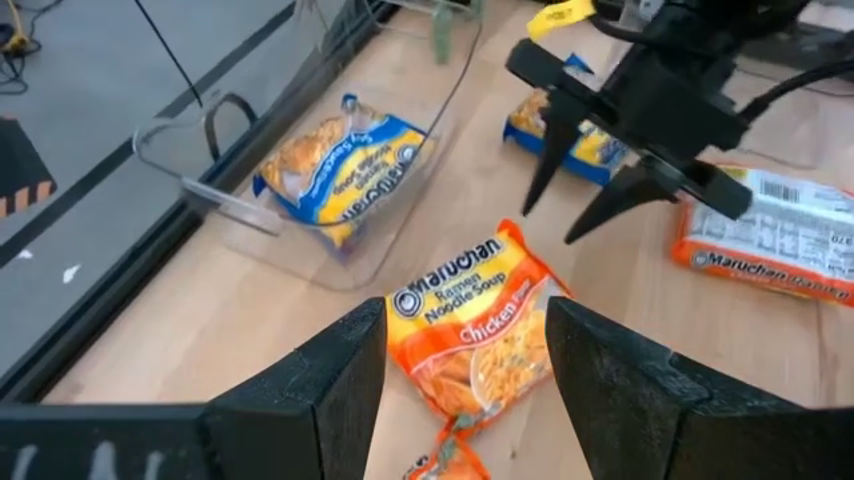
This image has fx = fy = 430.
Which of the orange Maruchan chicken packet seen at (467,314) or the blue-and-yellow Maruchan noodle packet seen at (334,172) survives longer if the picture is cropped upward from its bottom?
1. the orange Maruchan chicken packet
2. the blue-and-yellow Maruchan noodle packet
2
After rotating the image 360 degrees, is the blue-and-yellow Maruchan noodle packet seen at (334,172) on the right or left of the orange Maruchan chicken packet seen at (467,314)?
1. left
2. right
1
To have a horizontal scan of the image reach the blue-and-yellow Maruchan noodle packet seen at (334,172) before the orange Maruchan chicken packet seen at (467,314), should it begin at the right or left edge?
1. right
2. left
2
